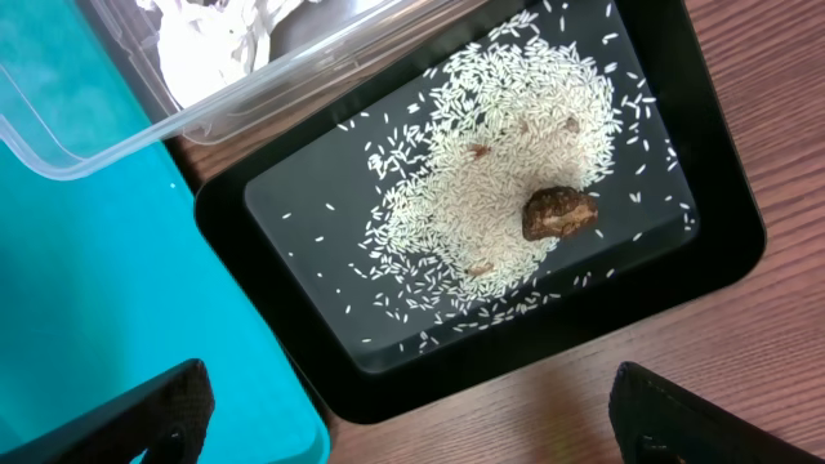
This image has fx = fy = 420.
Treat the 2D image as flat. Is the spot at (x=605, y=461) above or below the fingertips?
below

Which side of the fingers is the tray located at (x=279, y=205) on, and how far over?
8.7 cm left

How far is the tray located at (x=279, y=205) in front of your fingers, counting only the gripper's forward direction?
around 18.5 cm

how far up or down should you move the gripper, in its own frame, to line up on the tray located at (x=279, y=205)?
2.8 cm down

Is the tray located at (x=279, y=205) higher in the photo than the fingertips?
yes

